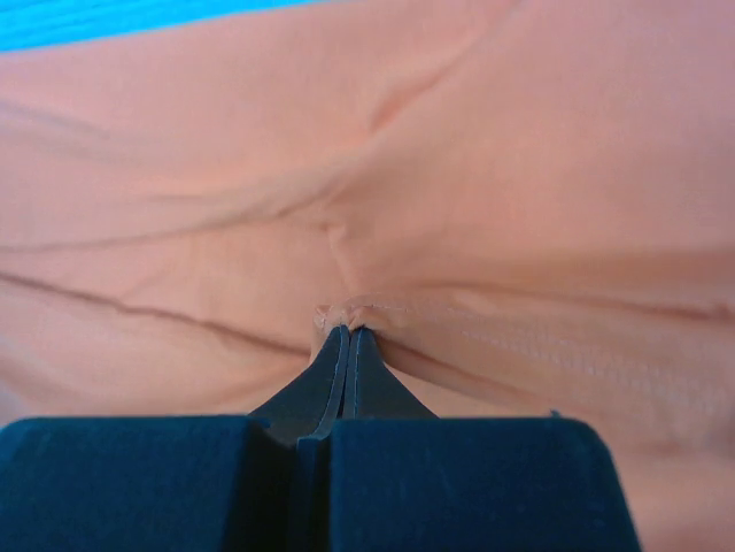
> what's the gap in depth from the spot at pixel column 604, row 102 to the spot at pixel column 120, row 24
It's 5.5 centimeters farther away.
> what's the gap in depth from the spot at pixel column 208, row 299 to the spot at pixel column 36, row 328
It's 3.8 centimeters farther away.
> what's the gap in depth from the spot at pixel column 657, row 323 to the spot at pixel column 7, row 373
It's 10.9 centimeters farther away.
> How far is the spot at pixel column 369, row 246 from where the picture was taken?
20.1 centimeters, roughly.
